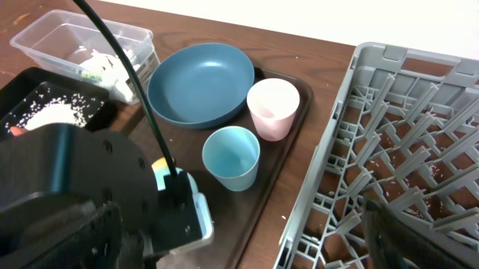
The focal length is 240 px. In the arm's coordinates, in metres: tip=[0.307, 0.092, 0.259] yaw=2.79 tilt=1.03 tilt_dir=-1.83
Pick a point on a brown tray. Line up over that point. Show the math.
Brown tray: pixel (235, 206)
Going straight down, the gripper lands: below the image
Offset right in the image ≈ -0.042 m
Offset up in the image ≈ 0.088 m
Image right, in the arm's axes = (cos(yaw), sin(yaw)) = (cos(2.79), sin(2.79)) = (-0.939, 0.344)
Image up, in the arm's axes = (-sin(yaw), cos(yaw)) = (-0.344, -0.939)
Move = offset right × image right + offset up × image up = -0.042 × (-0.939, 0.344) + 0.088 × (-0.344, -0.939) = (0.009, -0.097) m
New position = tip + move = (0.307, 0.092) + (0.009, -0.097) = (0.316, -0.005) m
Distance to move = √(0.009² + (-0.097)²) = 0.097 m
Lined up before the move (within 0.02 m)? 0.097 ≥ 0.02, so no
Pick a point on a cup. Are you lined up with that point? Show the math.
Cup: pixel (273, 94)
Going straight down, the gripper lands: below the image
Offset right in the image ≈ 0.027 m
Offset up in the image ≈ 0.240 m
Image right, in the arm's axes = (cos(yaw), sin(yaw)) = (cos(2.79), sin(2.79)) = (-0.939, 0.344)
Image up, in the arm's axes = (-sin(yaw), cos(yaw)) = (-0.344, -0.939)
Move = offset right × image right + offset up × image up = 0.027 × (-0.939, 0.344) + 0.240 × (-0.344, -0.939) = (-0.108, -0.216) m
New position = tip + move = (0.307, 0.092) + (-0.108, -0.216) = (0.199, -0.124) m
Distance to move = √((-0.108)² + (-0.216)²) = 0.241 m
Lined up (within 0.02 m)? 0.241 ≥ 0.02, so no
